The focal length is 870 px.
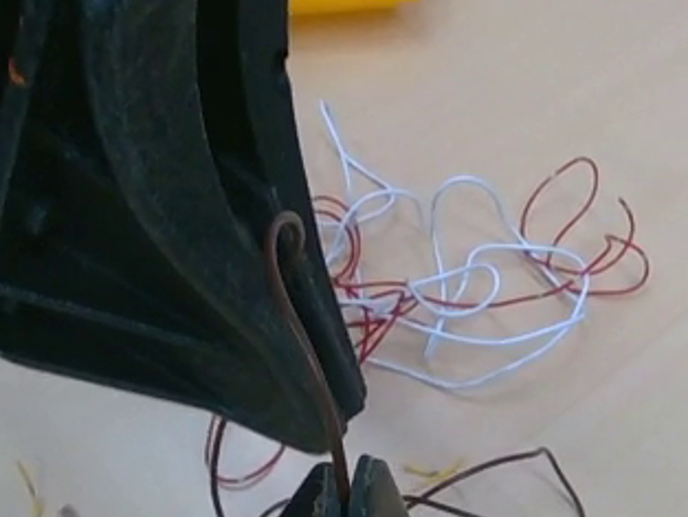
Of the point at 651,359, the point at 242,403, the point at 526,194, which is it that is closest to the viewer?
the point at 242,403

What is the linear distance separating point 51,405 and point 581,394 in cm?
20.2

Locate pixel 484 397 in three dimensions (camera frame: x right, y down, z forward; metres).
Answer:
(0.053, 0.053, 0.325)

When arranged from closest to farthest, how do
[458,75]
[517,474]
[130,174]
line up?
1. [130,174]
2. [517,474]
3. [458,75]

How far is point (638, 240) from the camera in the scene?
0.37 m

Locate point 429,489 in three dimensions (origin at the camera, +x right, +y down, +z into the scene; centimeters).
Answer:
(3.1, 8.3, 30.3)

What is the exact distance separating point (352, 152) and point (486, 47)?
0.10m

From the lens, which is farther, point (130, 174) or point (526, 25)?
point (526, 25)

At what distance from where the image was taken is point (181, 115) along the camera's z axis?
5.04 inches

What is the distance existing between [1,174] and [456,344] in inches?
9.11

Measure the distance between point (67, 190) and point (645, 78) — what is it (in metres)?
0.34

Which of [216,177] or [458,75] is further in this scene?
[458,75]

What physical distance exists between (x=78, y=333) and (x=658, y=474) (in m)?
0.22

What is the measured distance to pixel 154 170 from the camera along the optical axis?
12.9cm

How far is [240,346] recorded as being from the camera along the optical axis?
0.547ft

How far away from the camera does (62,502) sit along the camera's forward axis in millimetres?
308

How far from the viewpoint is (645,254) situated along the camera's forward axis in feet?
1.19

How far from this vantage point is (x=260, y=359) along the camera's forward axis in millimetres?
168

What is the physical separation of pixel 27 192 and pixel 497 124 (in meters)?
0.30

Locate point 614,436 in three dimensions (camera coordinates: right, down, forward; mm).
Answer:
(100, 66, 312)

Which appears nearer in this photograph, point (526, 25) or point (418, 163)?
point (418, 163)

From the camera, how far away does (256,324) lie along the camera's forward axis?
160 millimetres

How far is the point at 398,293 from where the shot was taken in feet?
1.17
